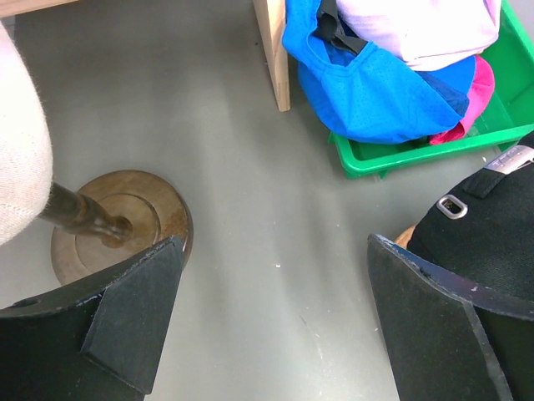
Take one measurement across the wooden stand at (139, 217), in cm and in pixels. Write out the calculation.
Physical size ~ 15.2 cm
Endpoints: (52, 235), (188, 208)
Size in pixels = sqrt((188 - 52)**2 + (235 - 208)**2) = 139 px
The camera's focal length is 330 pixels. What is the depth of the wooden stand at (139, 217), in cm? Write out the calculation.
Depth = focal length * physical size / size in pixels = 330 * 15.2 / 139 = 36.1 cm
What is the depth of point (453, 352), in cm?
7.6
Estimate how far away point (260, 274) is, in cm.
35.7
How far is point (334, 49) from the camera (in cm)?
29.4
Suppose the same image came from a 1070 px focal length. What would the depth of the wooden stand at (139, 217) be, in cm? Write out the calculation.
Depth = focal length * physical size / size in pixels = 1070 * 15.2 / 139 = 117.0 cm
